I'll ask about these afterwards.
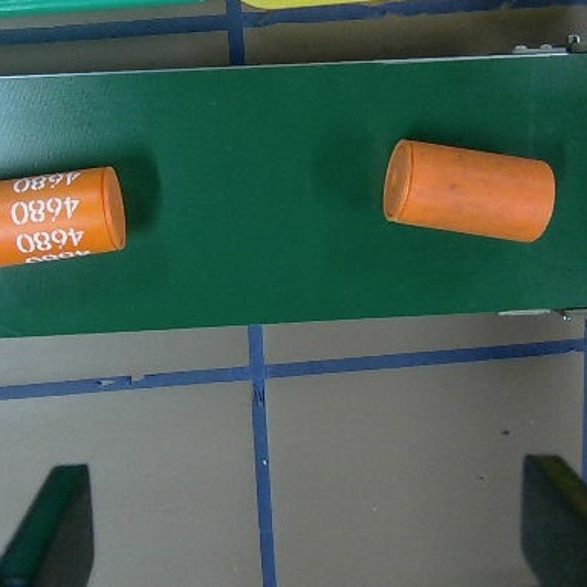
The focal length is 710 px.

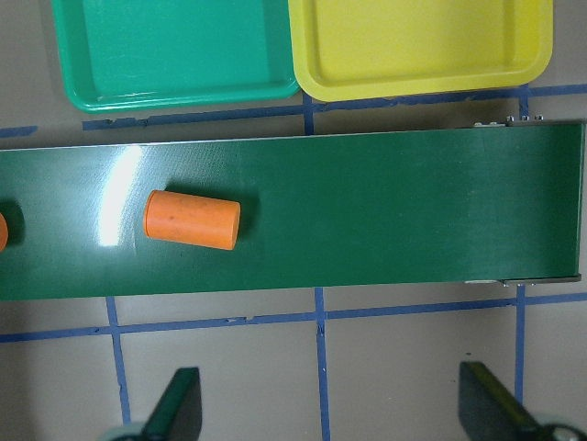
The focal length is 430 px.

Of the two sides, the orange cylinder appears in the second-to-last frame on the right.
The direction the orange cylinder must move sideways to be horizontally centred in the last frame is right.
